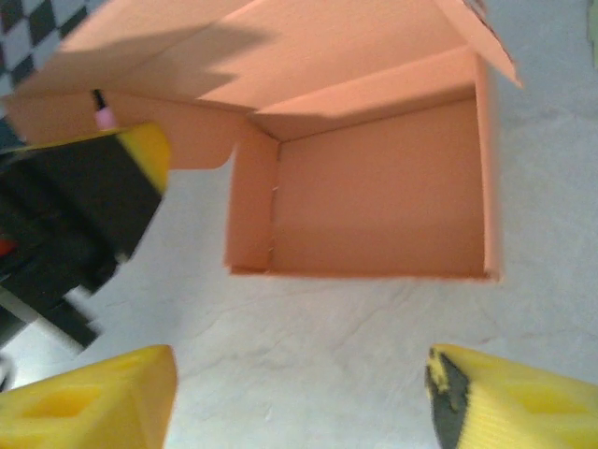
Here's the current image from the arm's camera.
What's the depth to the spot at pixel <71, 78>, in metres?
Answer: Approximately 0.140 metres.
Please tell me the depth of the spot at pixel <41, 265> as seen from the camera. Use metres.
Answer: Looks like 0.123 metres.
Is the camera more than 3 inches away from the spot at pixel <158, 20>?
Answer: yep
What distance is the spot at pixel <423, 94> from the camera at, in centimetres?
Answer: Close to 20.5 centimetres.
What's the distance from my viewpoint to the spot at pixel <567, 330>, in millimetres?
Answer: Roughly 198 millimetres.
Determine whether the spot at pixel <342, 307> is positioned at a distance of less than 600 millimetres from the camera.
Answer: yep
